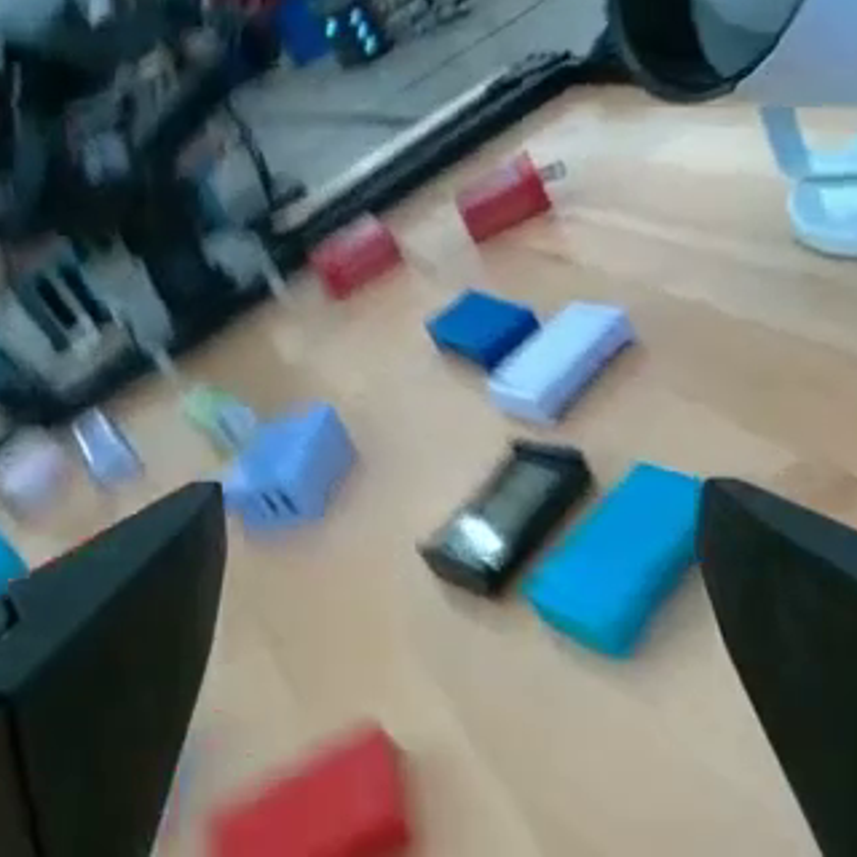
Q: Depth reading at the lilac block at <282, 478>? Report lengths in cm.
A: 39.4 centimeters.
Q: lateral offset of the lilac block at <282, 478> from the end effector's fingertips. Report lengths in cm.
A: Left 5.9 centimeters.
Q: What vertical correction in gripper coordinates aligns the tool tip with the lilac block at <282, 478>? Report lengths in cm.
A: Down 12.8 centimeters.
